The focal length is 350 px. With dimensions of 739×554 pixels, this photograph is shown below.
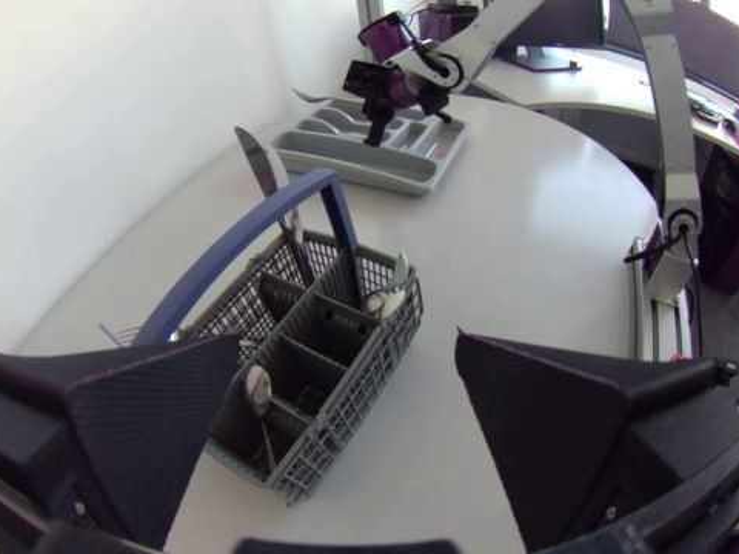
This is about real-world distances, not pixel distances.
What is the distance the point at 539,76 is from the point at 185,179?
1219mm

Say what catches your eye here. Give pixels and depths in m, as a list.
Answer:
- knife [256,154]: 0.295 m

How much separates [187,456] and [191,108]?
32.04 inches

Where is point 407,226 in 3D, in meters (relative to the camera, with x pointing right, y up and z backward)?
(0.058, 0.075, -0.524)

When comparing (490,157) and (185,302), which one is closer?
(185,302)

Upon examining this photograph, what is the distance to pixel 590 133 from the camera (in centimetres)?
180.3

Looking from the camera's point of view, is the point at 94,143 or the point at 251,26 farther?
the point at 251,26

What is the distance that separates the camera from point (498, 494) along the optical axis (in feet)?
0.873

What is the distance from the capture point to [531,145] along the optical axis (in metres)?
0.664

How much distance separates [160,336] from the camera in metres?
0.165

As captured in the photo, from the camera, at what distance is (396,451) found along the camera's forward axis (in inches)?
12.16

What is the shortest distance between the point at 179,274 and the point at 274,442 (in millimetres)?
329

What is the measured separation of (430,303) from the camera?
16.72 inches

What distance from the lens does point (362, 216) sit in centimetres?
55.1

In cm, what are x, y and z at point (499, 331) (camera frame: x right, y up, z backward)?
(15.2, -6.5, -38.6)

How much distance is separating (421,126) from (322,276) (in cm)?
49.9

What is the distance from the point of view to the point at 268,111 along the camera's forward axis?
0.879 meters

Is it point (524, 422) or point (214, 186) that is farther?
point (214, 186)
